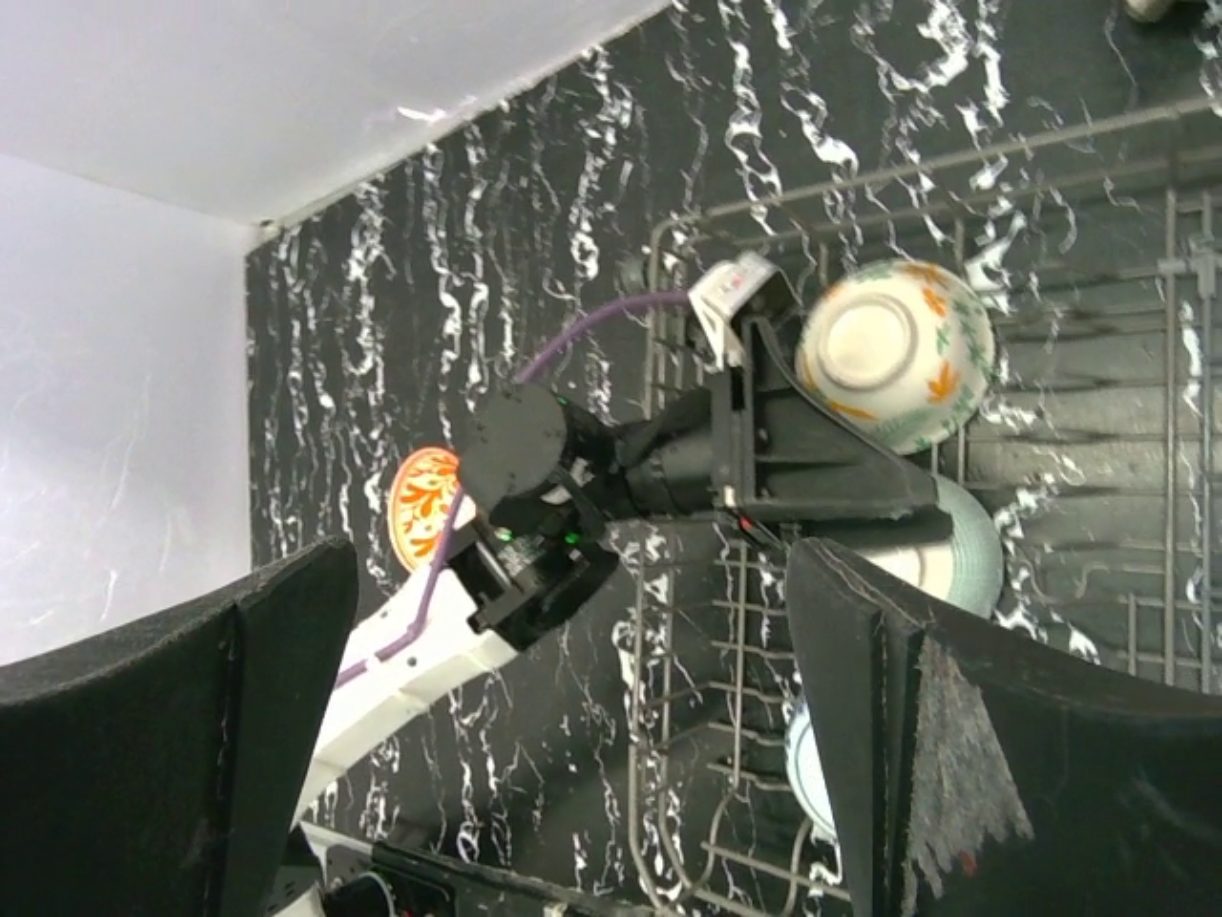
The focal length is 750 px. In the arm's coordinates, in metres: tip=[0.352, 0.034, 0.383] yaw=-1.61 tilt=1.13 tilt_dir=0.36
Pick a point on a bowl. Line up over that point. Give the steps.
Bowl: pixel (898, 348)
Going straight down, the gripper lands at: (979, 547)
Offset right in the picture ≈ -0.022 m
Offset up in the picture ≈ 0.108 m
Picture right, in the arm's axes = (cos(yaw), sin(yaw)) = (cos(-1.61), sin(-1.61)) = (-0.039, -0.999)
Picture up, in the arm's axes = (-sin(yaw), cos(yaw)) = (0.999, -0.039)
Move = offset right · picture right + offset up · picture up = -0.022 · (-0.039, -0.999) + 0.108 · (0.999, -0.039) = (0.109, 0.018) m
New position = tip + move = (0.352, 0.034) + (0.109, 0.018) = (0.461, 0.052) m
Distance to move = √(0.109² + 0.018²) = 0.110 m
Lined up already (within 0.02 m)? 0.110 ≥ 0.02, so no
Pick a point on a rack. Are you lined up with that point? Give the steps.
Rack: pixel (1079, 228)
Going straight down, the gripper lands at: (979, 547)
Offset right in the picture ≈ 0.062 m
Offset up in the picture ≈ 0.178 m
Picture right, in the arm's axes = (cos(yaw), sin(yaw)) = (cos(-1.61), sin(-1.61)) = (-0.039, -0.999)
Picture up, in the arm's axes = (-sin(yaw), cos(yaw)) = (0.999, -0.039)
Move = offset right · picture right + offset up · picture up = 0.062 · (-0.039, -0.999) + 0.178 · (0.999, -0.039) = (0.175, -0.069) m
New position = tip + move = (0.352, 0.034) + (0.175, -0.069) = (0.527, -0.035) m
Distance to move = √(0.175² + (-0.069)²) = 0.188 m
Lined up (within 0.02 m)? 0.188 ≥ 0.02, so no
